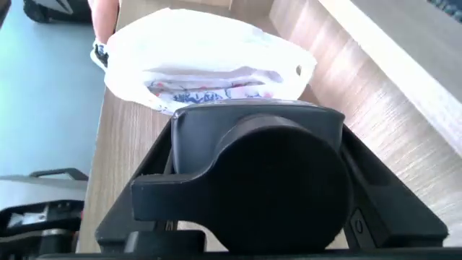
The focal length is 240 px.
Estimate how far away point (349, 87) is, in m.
0.498
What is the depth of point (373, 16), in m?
0.257
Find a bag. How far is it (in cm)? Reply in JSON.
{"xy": [191, 57], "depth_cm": 49.7}
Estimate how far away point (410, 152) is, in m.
0.380
